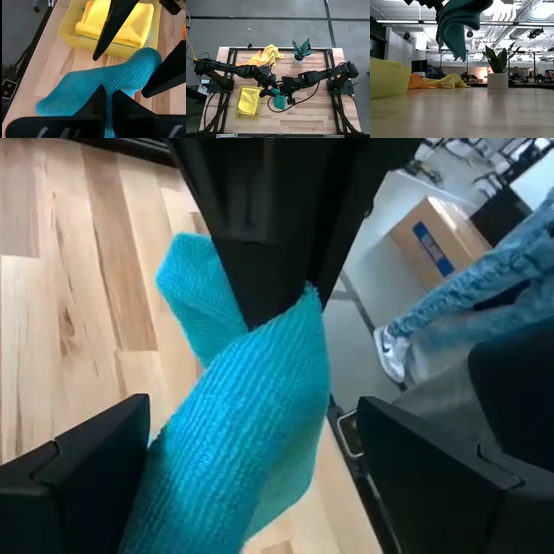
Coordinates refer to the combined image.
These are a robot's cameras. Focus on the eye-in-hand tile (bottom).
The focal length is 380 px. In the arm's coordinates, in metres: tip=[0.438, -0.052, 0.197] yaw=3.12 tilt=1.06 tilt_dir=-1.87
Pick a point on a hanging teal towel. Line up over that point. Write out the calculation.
Hanging teal towel: pixel (248, 428)
Spot straight below the gripper: (262, 414)
Gap right in the image ≈ -0.014 m
Gap up in the image ≈ -0.015 m
Image right, in the arm's axes = (cos(yaw), sin(yaw)) = (cos(3.12), sin(3.12)) = (-1.000, 0.022)
Image up, in the arm's axes = (-sin(yaw), cos(yaw)) = (-0.022, -1.000)
Move = gap right × image right + gap up × image up = -0.014 × (-1.000, 0.022) + (-0.015) × (-0.022, -1.000) = (0.014, 0.015) m
New position = tip + move = (0.438, -0.052) + (0.014, 0.015) = (0.452, -0.037) m
Distance to move = √(0.014² + 0.015²) = 0.021 m
Lined up to begin with (within 0.02 m)? 0.021 ≥ 0.02, so no
